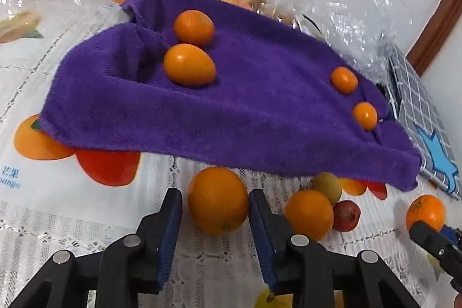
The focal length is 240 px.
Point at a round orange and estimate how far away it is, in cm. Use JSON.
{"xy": [217, 199], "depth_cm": 11.1}
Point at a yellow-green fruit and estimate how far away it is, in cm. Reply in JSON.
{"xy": [328, 186], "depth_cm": 15.1}
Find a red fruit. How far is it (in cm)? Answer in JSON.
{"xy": [347, 215], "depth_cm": 14.0}
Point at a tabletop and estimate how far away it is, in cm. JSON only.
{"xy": [23, 234], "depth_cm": 8.2}
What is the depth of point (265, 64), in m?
0.260
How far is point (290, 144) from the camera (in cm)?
15.1
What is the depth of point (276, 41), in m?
0.302
